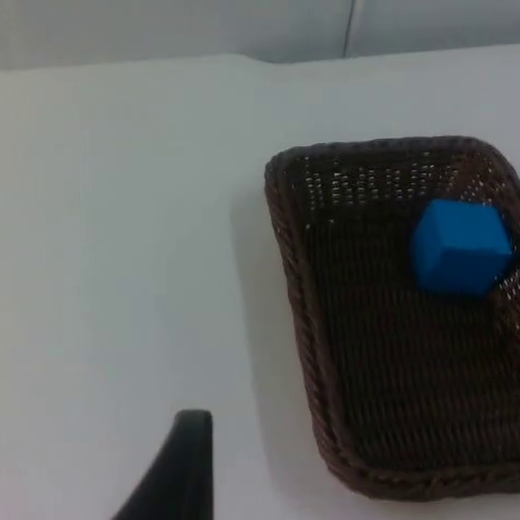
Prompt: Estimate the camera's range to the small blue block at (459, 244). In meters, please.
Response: 0.475

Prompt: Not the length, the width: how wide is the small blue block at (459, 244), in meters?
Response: 0.073

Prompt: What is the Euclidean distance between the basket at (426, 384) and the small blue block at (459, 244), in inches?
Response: 4.0

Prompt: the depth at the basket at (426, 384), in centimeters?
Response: 46.5

